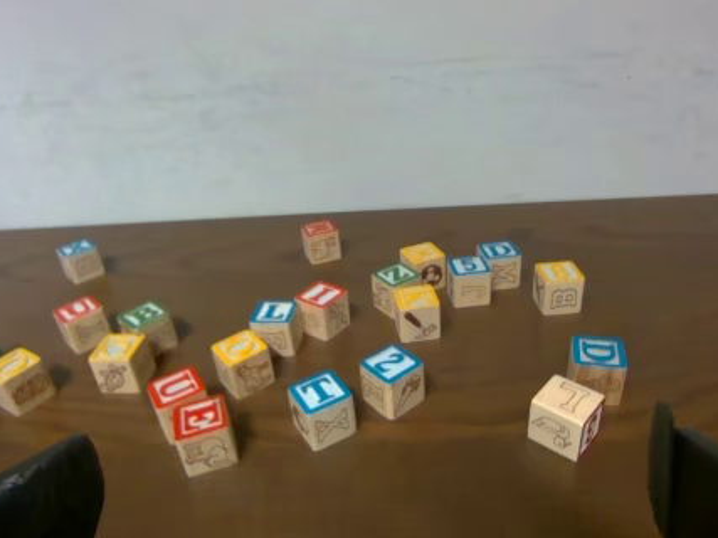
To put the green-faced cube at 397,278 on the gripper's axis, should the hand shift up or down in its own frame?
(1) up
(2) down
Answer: 2
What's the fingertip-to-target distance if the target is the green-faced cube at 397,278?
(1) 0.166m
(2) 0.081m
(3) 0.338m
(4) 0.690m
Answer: 3
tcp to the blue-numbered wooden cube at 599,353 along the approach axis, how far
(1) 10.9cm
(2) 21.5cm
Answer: 2
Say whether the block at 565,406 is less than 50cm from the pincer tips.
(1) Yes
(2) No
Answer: 1
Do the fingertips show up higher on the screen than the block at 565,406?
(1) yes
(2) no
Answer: 2
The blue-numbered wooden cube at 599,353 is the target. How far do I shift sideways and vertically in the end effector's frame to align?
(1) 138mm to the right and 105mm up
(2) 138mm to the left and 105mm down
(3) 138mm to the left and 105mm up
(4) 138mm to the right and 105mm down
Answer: 4
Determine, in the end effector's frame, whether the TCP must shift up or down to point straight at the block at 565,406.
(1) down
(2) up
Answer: 1
